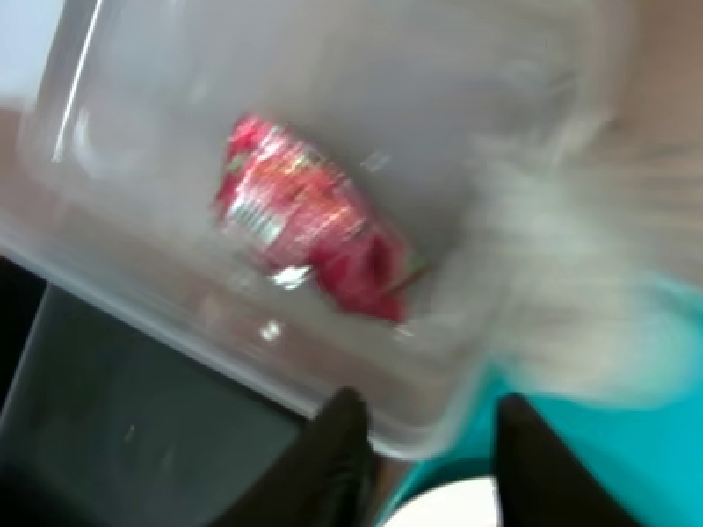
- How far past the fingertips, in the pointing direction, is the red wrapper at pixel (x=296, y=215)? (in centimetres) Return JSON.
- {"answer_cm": 20.3}
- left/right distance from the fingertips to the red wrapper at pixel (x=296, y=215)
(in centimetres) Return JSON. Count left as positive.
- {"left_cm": 7.3}
